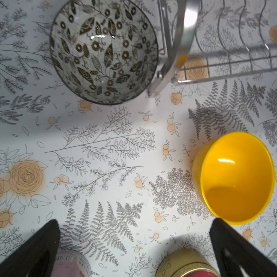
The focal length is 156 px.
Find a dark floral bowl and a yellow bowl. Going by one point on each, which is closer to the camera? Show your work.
Dark floral bowl: at (103, 50), depth ≈ 21.7 cm
Yellow bowl: at (235, 177), depth ≈ 24.9 cm
Depths: 21.7 < 24.9
Closer: dark floral bowl
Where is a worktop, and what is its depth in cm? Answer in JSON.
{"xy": [101, 148], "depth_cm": 22.6}
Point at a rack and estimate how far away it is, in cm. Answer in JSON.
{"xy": [185, 36], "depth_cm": 11.9}
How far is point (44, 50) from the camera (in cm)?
21.3
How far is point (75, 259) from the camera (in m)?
0.208
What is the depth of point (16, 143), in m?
0.205
